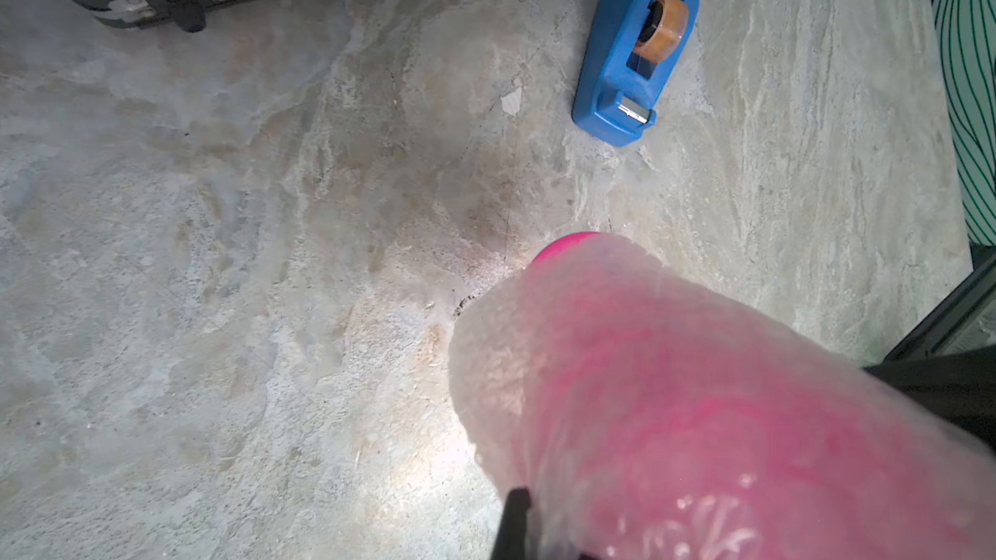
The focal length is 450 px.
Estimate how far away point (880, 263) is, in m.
0.504
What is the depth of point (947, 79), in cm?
56.5
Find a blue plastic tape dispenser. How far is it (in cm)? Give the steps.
Pixel: (647, 8)
Endpoints: (591, 28), (676, 62)
Span in pixels = √((676 - 591)² + (62 - 28)²) = 92 px
Physical span ≈ 6.6 cm
Distance from the camera = focal length · physical span / span in pixels = 450 · 6.6 / 92 = 32.3 cm
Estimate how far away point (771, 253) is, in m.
0.428
